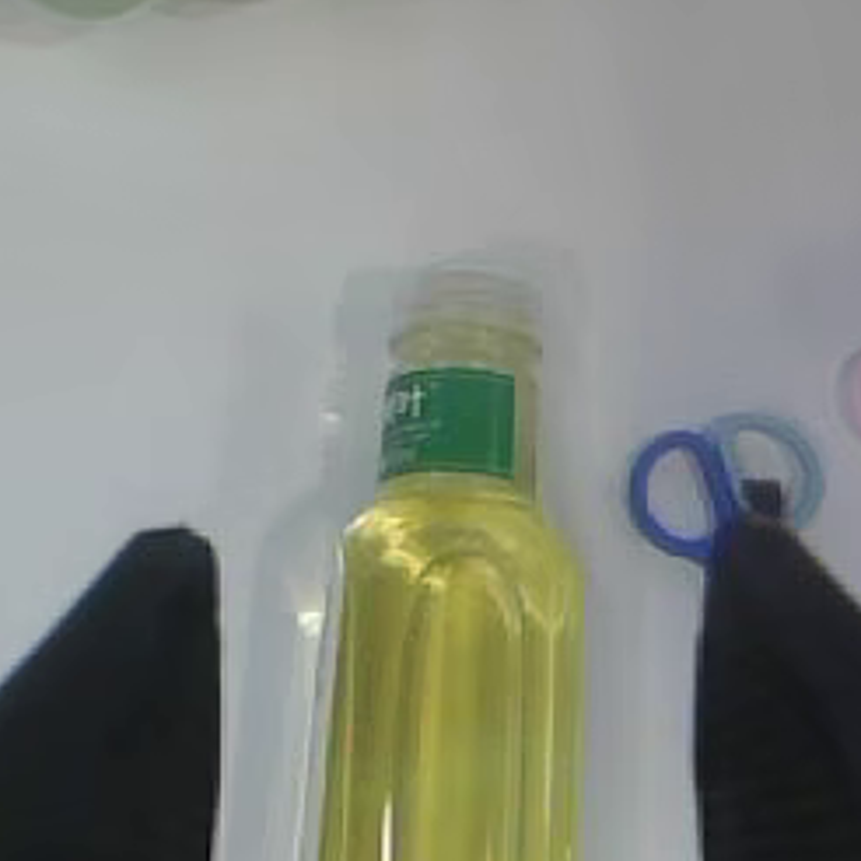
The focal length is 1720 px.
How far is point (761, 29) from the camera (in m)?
0.55
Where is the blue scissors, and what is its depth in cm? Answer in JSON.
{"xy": [715, 449], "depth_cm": 47.7}
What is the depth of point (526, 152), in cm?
51.7
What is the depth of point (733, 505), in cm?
46.9
